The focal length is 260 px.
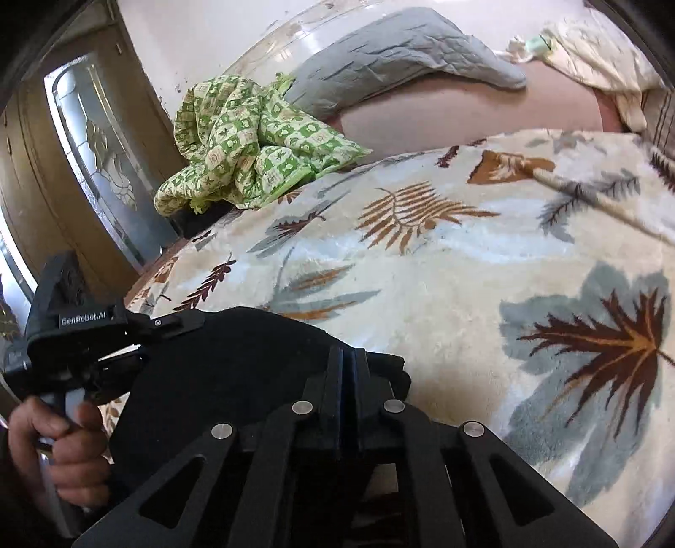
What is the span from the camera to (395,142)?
1.652 feet

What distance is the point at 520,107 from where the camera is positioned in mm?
326

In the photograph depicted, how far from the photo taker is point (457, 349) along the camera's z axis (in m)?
0.128

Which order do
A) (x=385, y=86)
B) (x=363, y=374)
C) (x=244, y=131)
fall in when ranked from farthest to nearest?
1. (x=244, y=131)
2. (x=385, y=86)
3. (x=363, y=374)

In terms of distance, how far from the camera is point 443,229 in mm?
212

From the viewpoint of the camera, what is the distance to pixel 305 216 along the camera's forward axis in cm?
39.1

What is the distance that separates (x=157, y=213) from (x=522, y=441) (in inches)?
53.22

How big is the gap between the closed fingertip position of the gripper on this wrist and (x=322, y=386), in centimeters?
4.1

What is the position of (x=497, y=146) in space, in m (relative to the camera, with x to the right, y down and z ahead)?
(0.255, -0.237, 0.328)

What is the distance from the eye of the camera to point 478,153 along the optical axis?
315 millimetres

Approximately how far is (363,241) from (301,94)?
504 millimetres

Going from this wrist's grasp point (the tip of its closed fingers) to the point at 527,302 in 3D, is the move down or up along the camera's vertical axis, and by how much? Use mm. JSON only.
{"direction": "up", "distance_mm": 29}

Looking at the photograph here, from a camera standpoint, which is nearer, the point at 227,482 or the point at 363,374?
the point at 227,482

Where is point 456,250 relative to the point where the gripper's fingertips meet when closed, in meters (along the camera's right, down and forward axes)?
(0.085, -0.066, 0.055)

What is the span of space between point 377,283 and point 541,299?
4.70 inches

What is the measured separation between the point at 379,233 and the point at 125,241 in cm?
116.7

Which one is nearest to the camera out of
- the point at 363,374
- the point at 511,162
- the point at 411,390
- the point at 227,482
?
the point at 227,482

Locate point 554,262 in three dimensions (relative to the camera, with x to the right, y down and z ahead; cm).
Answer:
(14.6, -1.9, 13.6)

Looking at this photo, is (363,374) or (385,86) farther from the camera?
(385,86)

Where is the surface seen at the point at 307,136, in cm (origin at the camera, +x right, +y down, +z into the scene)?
(-8.0, -33.9, 50.0)

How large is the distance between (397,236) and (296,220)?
0.202 meters

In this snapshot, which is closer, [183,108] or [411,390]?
[411,390]

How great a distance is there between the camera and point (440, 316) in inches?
5.86

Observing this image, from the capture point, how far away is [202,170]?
503mm

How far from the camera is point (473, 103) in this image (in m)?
0.376

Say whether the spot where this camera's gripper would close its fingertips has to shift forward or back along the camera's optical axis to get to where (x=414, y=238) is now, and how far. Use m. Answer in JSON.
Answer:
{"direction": "forward", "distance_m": 0.093}

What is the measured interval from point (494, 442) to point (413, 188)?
1.028 feet
